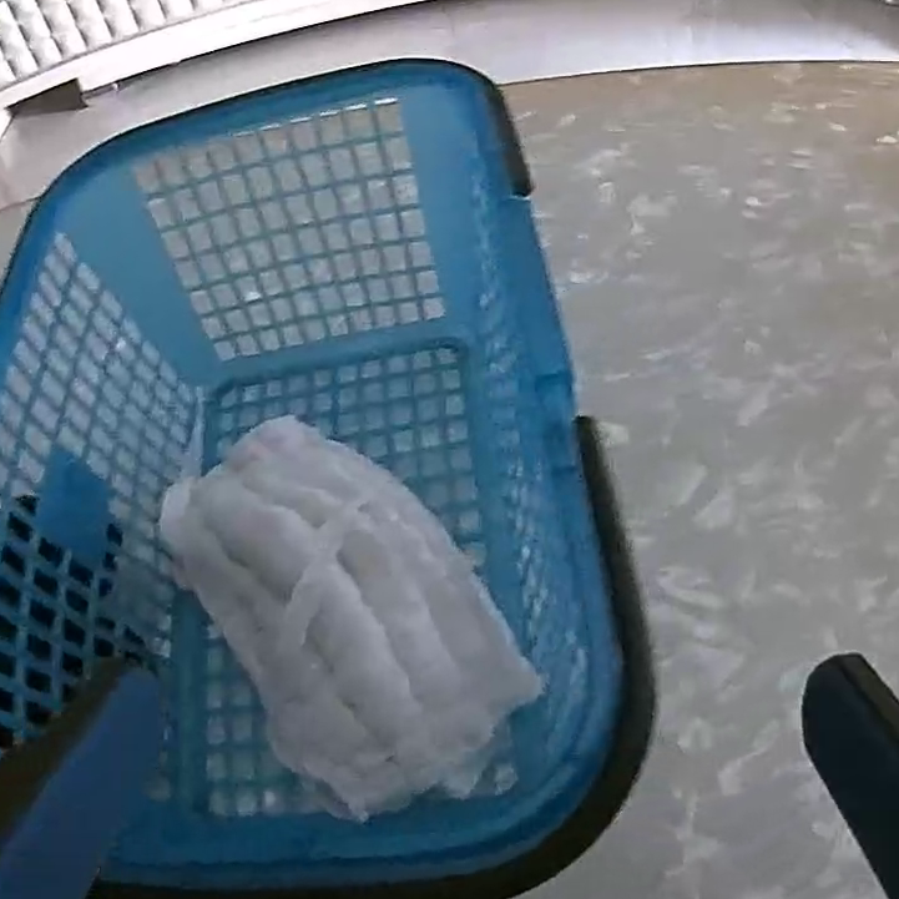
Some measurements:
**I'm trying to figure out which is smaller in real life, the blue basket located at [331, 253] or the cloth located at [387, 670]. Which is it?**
the cloth

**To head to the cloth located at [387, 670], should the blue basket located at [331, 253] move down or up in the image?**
down

